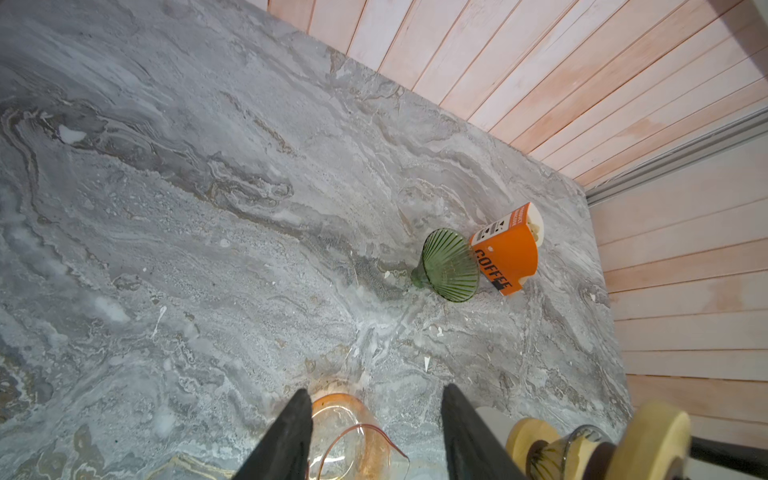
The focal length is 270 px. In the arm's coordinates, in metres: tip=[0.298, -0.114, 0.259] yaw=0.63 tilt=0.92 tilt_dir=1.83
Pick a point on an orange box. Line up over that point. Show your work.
Orange box: pixel (504, 253)
Spot straight below the gripper: (277, 373)
Offset right in the picture ~ 0.326 m
Offset up in the picture ~ 0.162 m
Picture right, in the arm's axes = (cos(yaw), sin(yaw)) = (cos(0.63), sin(0.63)) = (0.808, 0.589)
Picture up, in the arm's axes = (-sin(yaw), cos(yaw)) = (-0.589, 0.808)
Move = offset right * picture right + offset up * picture up = 0.326 * (0.808, 0.589) + 0.162 * (-0.589, 0.808) = (0.168, 0.323) m
New position = tip + move = (0.298, -0.114) + (0.168, 0.323) = (0.466, 0.209) m
Distance to move = sqrt(0.168**2 + 0.323**2) = 0.364 m
Lined up before moving (within 0.02 m)? 0.364 >= 0.02, so no
